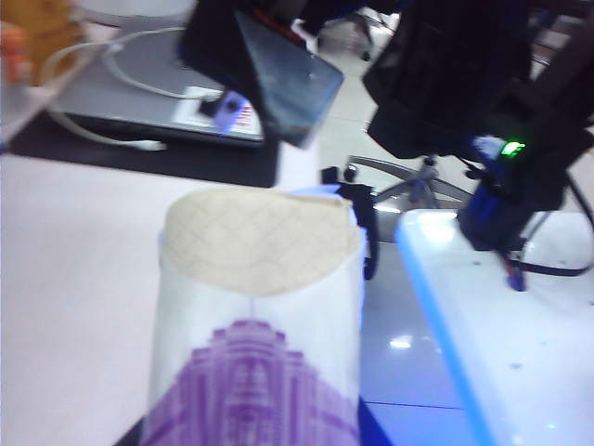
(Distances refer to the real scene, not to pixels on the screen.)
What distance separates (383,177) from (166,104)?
1.357 m

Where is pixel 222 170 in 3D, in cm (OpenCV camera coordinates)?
(-8.6, -5.6, 44.0)

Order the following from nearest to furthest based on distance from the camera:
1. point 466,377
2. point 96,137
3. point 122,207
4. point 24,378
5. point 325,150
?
point 24,378, point 466,377, point 122,207, point 96,137, point 325,150

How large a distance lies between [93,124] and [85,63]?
0.406 feet

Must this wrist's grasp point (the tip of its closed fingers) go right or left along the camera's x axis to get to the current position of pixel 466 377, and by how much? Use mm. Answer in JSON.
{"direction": "right", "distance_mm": 128}

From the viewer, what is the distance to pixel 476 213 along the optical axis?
0.400 metres

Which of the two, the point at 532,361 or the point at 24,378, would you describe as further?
the point at 532,361

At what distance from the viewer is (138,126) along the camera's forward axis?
44.4cm

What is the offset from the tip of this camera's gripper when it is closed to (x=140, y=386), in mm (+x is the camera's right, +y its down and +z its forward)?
(-93, 63, 169)

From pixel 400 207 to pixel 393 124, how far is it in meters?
0.550

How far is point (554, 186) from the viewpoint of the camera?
33.7 cm

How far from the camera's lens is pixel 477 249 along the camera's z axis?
41.1cm

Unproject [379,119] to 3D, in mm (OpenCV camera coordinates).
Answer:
(203, -286, 1153)

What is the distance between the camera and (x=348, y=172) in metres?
1.712

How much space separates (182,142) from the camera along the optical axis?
1.502 feet

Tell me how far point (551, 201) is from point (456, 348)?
14.4 cm

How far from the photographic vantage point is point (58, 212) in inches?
14.20

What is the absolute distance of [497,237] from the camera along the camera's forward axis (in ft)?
1.286

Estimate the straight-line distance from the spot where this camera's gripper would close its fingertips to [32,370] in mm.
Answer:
235

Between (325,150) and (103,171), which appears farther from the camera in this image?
(325,150)

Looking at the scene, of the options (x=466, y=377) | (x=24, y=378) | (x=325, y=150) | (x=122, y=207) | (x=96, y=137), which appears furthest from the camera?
(x=325, y=150)

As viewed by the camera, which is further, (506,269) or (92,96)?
(92,96)

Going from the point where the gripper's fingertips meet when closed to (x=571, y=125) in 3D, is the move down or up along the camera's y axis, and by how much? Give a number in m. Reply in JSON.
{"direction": "up", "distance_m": 0.110}

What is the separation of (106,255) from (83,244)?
0.072 feet

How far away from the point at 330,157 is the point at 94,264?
1.511 m

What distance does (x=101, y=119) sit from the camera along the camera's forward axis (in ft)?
1.439

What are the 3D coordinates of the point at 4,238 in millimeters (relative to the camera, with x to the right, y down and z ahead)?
(-235, 11, 330)
